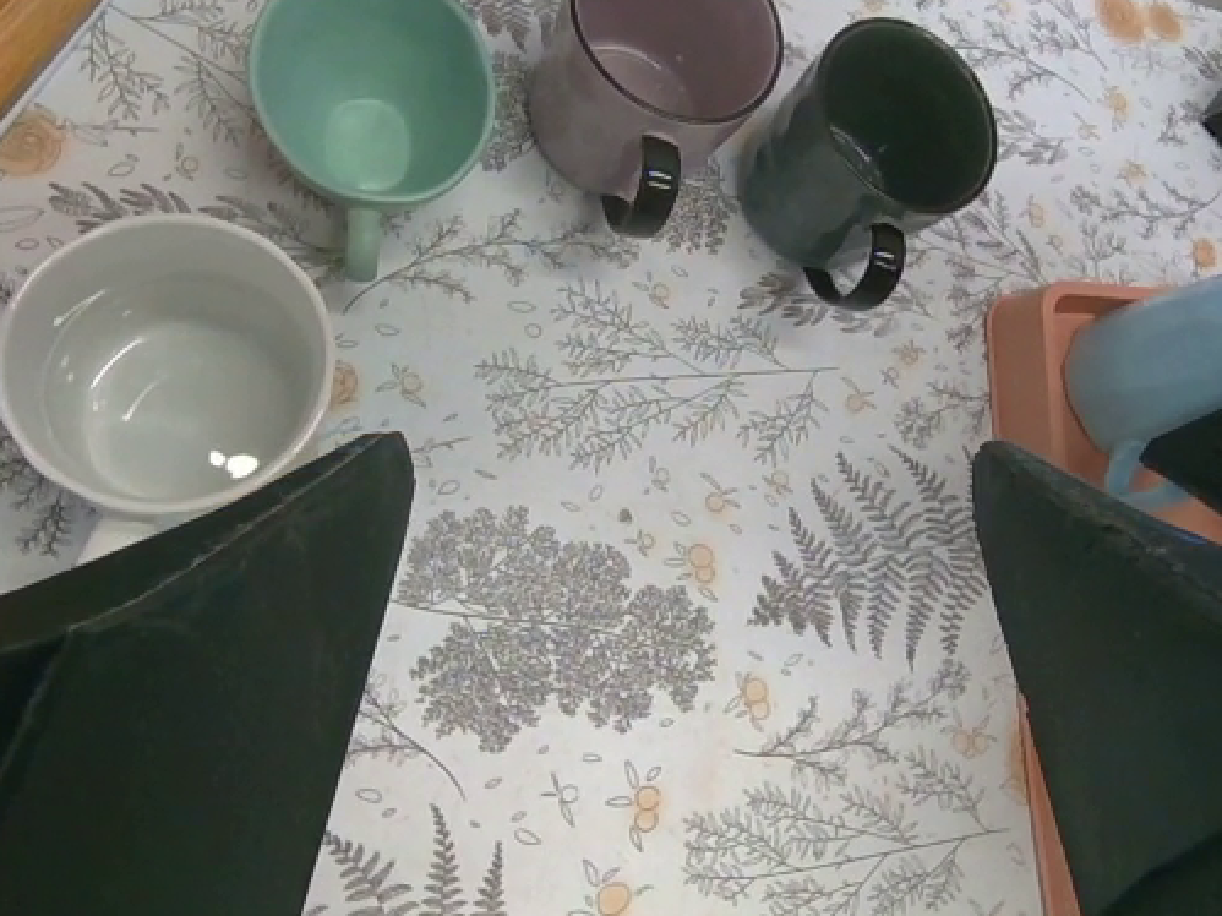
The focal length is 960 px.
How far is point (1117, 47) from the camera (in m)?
0.60
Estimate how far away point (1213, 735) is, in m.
0.08
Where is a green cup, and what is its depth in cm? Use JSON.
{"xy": [371, 77], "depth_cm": 39.1}
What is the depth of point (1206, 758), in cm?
8.2
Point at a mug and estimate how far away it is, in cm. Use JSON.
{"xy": [664, 42], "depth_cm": 43.9}
